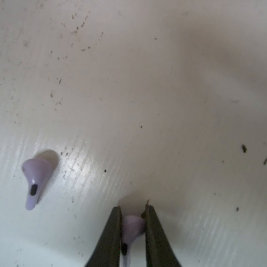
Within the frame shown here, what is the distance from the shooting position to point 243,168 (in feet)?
0.314

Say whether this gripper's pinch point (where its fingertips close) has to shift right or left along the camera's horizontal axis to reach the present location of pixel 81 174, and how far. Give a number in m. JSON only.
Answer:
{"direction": "left", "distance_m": 0.032}

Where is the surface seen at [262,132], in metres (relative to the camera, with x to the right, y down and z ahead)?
(0.080, -0.001, 0.094)

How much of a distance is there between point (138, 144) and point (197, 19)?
0.079 metres

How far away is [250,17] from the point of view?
8.8 cm

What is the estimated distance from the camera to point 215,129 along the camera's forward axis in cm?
9.4

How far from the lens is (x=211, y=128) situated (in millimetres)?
94

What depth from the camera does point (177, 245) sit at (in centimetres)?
10.1

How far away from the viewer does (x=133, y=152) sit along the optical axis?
9.5 centimetres

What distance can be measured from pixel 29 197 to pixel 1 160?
1.21 inches

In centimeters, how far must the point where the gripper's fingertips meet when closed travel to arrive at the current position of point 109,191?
1.9

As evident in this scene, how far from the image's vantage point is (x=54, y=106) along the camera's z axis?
0.300 ft

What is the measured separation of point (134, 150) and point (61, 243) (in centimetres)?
7.5

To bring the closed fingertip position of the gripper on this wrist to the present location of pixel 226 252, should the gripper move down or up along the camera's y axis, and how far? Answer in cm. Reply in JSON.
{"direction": "down", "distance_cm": 2.5}

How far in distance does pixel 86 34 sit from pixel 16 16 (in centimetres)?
4.3

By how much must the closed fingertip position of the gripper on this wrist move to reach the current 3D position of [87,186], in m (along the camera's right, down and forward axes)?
(-0.028, -0.016, 0.002)

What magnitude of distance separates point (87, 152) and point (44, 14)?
8.1 centimetres

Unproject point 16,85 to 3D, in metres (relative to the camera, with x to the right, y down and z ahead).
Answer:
(-0.071, -0.028, 0.090)

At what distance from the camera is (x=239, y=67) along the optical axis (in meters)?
0.090

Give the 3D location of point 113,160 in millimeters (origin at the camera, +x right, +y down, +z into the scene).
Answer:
(-13, 16, 96)

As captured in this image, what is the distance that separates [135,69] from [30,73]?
0.064 meters

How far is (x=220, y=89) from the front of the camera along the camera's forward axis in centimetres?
9.2
